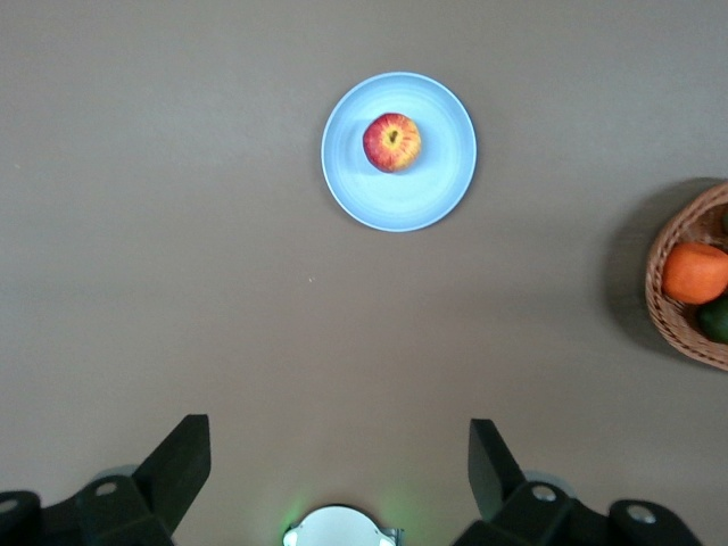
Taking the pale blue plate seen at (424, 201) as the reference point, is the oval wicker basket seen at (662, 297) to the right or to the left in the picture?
right
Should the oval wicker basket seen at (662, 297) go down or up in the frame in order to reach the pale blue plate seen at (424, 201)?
up
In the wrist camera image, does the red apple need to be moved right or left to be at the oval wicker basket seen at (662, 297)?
right
